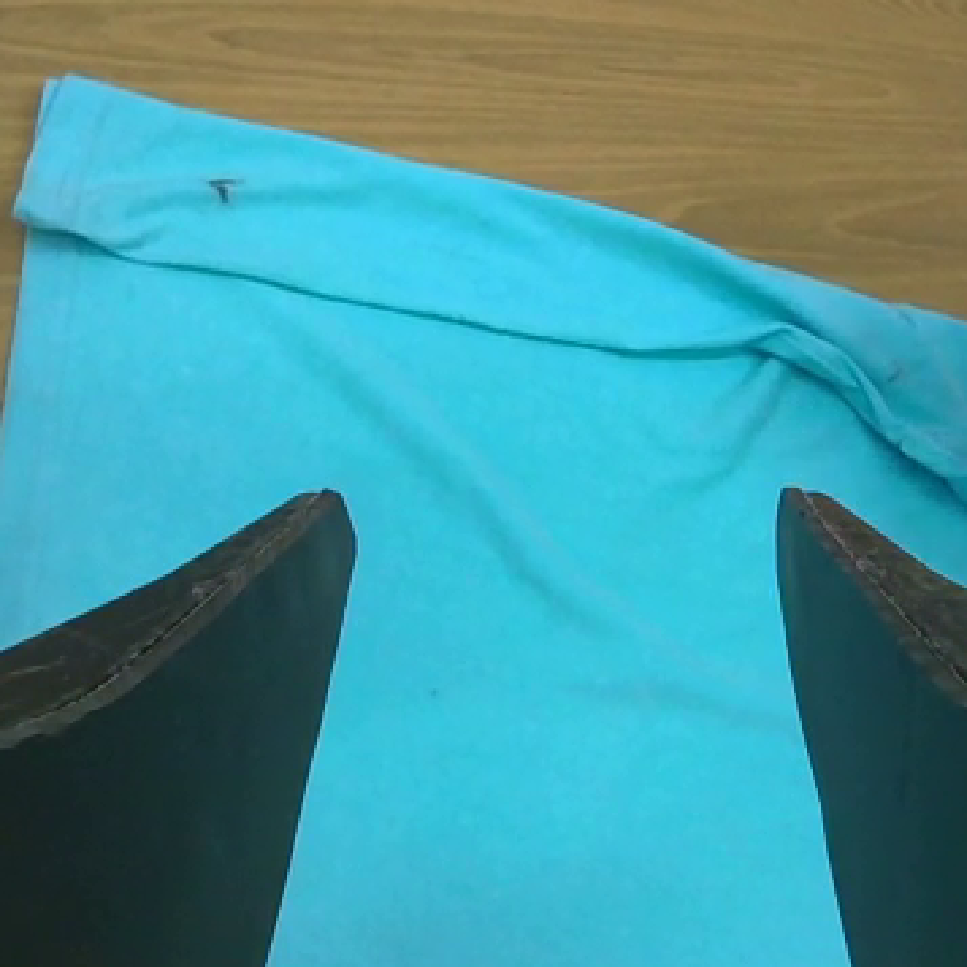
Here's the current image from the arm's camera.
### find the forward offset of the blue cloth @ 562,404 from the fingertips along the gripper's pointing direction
191 millimetres

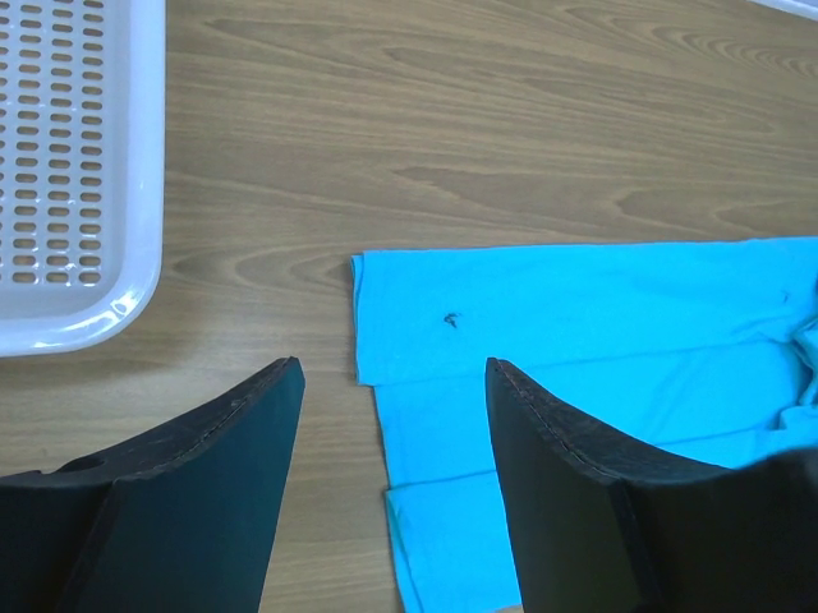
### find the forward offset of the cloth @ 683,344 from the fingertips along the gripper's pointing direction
153 millimetres

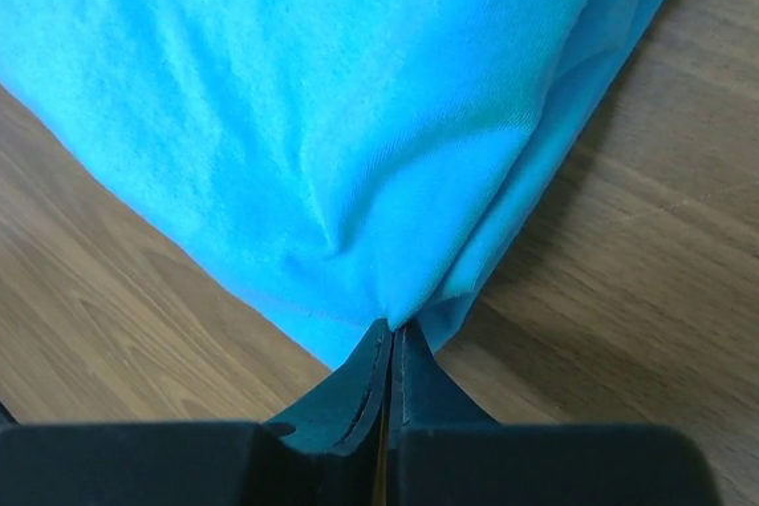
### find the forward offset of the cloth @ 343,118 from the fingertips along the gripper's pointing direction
29 millimetres

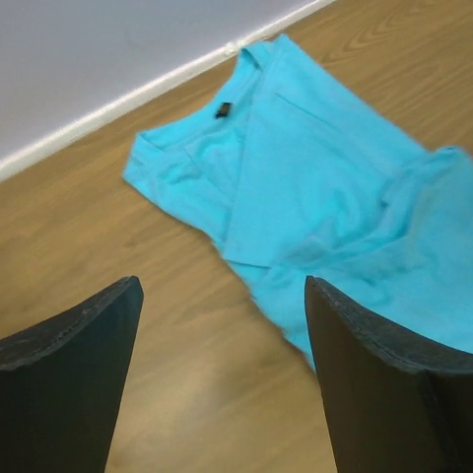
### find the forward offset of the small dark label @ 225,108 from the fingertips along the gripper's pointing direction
290 millimetres

